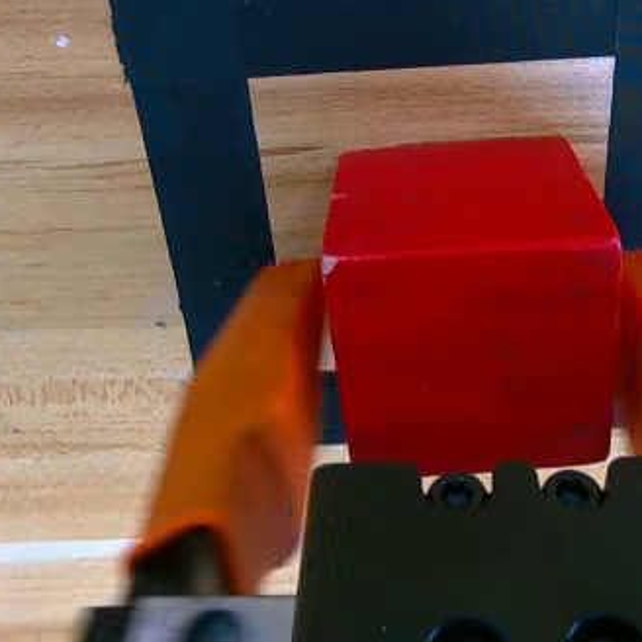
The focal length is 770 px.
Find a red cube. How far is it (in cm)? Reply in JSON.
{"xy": [466, 314], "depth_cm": 10.8}
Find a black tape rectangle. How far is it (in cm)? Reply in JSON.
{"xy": [425, 0], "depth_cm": 12.5}
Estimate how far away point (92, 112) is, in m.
0.133
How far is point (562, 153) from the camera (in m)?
0.131
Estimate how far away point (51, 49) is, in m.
0.128
